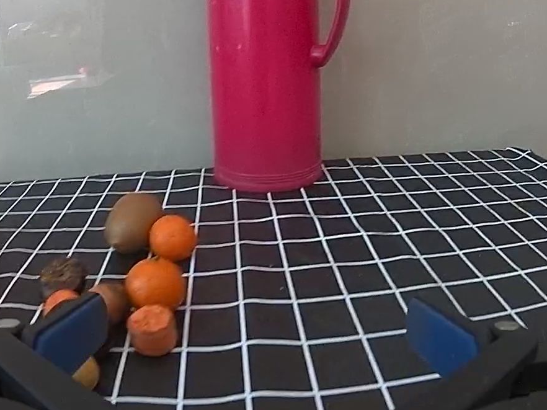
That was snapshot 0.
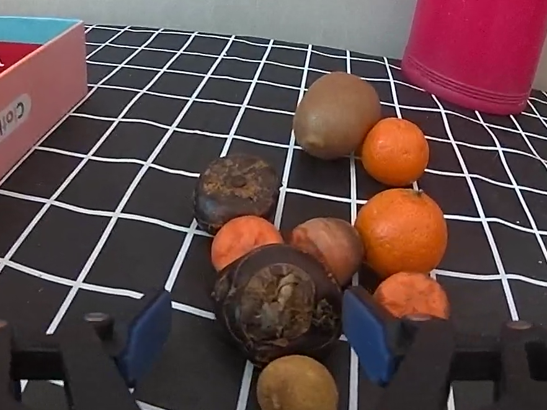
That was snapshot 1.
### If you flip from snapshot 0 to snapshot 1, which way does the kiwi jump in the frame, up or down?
up

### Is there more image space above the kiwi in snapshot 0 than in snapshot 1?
yes

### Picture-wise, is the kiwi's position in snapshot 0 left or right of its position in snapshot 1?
left

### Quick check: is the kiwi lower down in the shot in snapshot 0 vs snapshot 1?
yes

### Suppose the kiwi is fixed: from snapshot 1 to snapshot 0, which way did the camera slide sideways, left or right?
right

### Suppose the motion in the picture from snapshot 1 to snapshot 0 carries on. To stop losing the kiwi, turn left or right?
left

